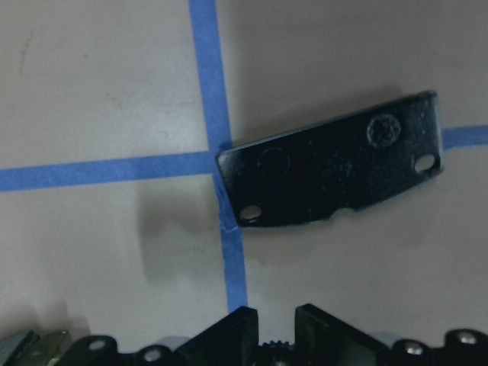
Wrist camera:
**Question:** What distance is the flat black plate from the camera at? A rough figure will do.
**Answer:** The flat black plate is at a depth of 143 millimeters.

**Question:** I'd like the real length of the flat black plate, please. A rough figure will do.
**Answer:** Taking its longest dimension, the flat black plate measures about 89 millimeters.

